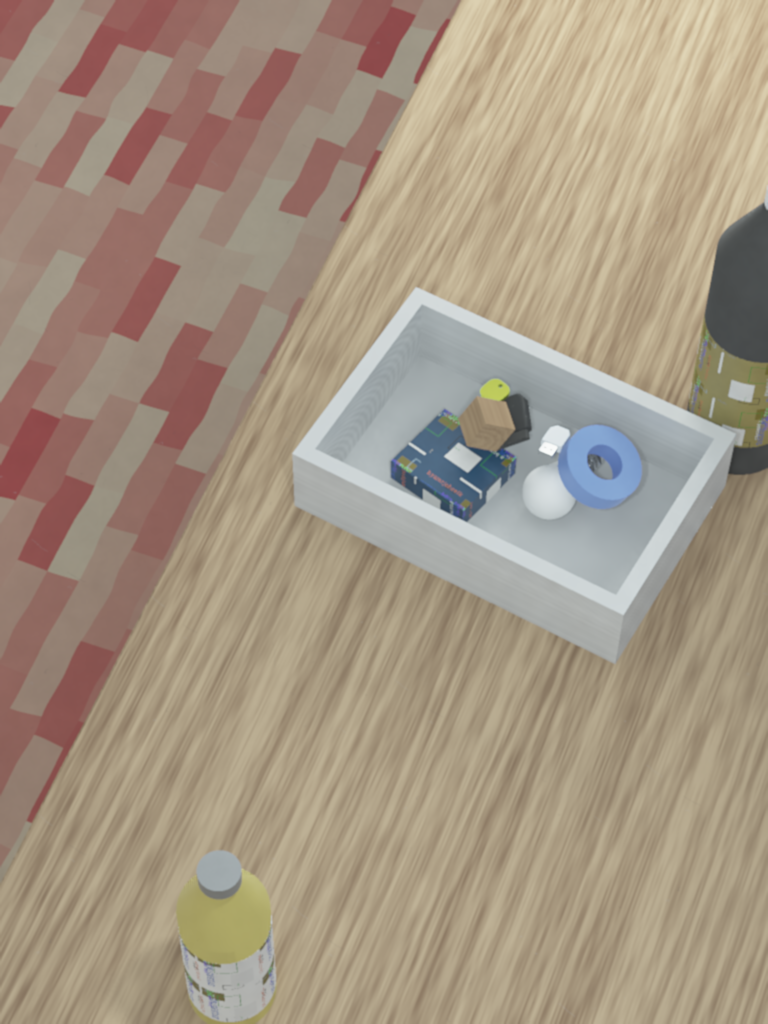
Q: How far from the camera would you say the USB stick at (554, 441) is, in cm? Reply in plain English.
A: From where the picture was taken, the USB stick at (554, 441) is about 201 centimetres away.
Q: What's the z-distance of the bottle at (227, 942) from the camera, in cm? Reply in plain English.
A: The camera sees the bottle at (227, 942) at a depth of 167 centimetres.
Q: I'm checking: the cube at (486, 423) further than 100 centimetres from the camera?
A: yep
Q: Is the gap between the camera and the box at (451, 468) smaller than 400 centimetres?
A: yep
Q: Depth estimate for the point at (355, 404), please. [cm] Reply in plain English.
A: The point at (355, 404) is at a depth of 203 centimetres.
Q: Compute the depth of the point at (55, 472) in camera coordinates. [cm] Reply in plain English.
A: The distance between the lens and the point at (55, 472) is 319 centimetres.
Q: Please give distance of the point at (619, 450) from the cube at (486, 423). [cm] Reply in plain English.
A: The segment joining the point at (619, 450) and the cube at (486, 423) has a length of 11 centimetres.
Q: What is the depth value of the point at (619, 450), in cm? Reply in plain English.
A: Relative to the camera, the point at (619, 450) sits at a depth of 201 centimetres.
